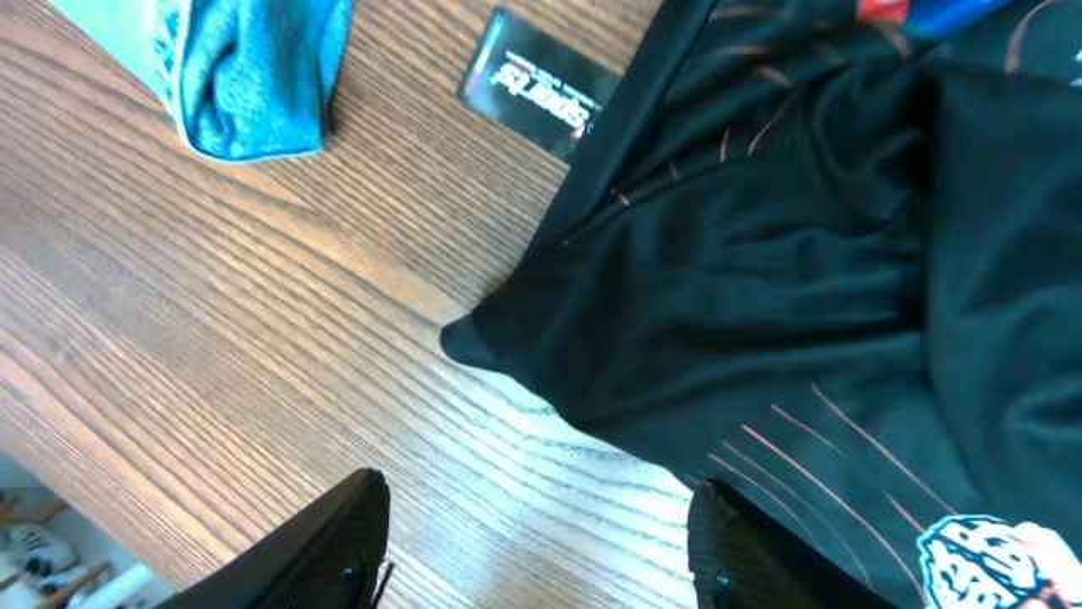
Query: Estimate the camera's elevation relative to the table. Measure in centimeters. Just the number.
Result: 17.1
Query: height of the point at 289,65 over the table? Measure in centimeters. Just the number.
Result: 2.0
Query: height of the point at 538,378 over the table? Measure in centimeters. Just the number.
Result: 2.2
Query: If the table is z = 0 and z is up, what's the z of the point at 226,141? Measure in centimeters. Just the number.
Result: 3.1
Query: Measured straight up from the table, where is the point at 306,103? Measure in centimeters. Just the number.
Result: 1.9
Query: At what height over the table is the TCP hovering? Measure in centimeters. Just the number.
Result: 9.5
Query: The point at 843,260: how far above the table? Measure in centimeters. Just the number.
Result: 0.0
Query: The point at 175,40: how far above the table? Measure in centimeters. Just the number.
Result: 3.7
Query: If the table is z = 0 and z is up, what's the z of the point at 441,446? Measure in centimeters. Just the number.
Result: 0.0
